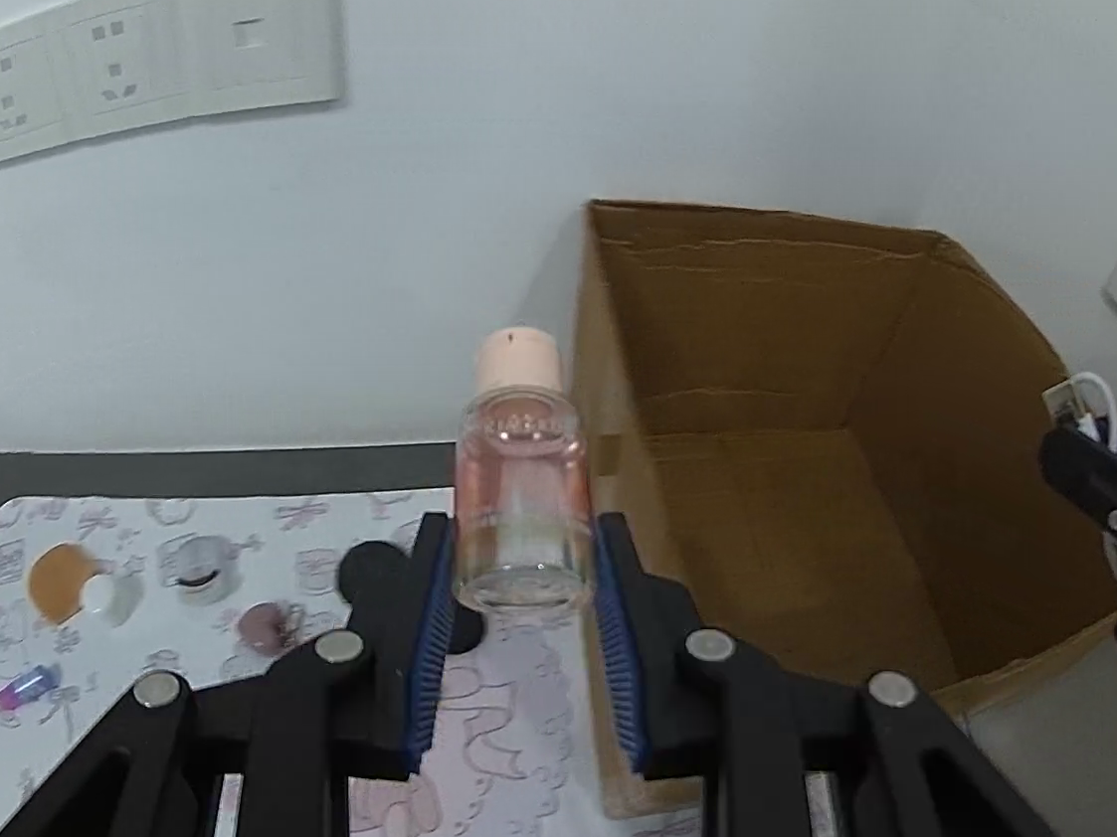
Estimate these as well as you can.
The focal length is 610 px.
> Teleop here, how wide is the peach cap seen at (519,361) so I can set the jaws in meters? Reply in plain English.
The width of the peach cap seen at (519,361) is 0.020 m.
> The open brown cardboard box seen at (799,351) and the peach cap seen at (519,361): which is further from the camera? Reply in plain English.
Of the open brown cardboard box seen at (799,351) and the peach cap seen at (519,361), the more remote from the camera is the open brown cardboard box.
> What's the distance between the open brown cardboard box seen at (799,351) and the peach cap seen at (519,361) in meters? Reply in plain English.
The segment joining the open brown cardboard box seen at (799,351) and the peach cap seen at (519,361) has a length of 0.356 m.
